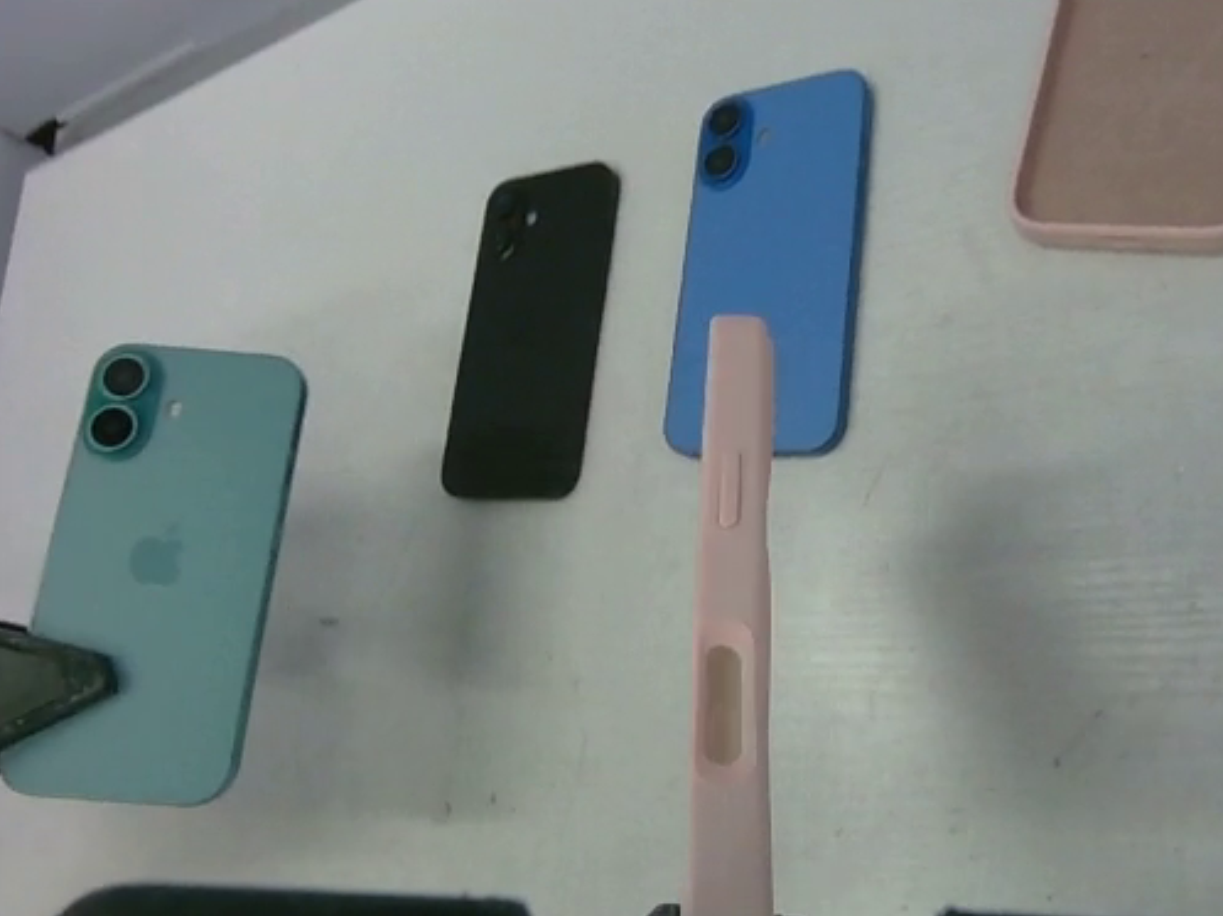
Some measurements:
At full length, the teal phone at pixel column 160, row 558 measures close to 13cm.
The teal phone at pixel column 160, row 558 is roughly 7cm across.
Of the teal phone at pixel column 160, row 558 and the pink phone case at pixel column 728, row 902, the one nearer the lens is the pink phone case.
